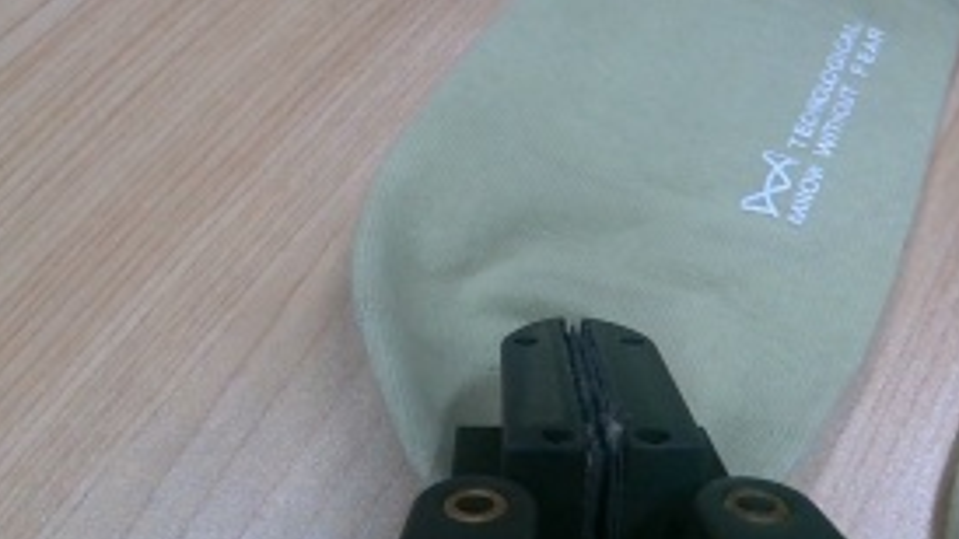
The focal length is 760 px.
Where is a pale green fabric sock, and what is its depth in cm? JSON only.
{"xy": [652, 176], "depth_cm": 11.1}
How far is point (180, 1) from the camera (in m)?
0.151
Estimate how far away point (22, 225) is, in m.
0.134
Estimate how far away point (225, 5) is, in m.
0.150
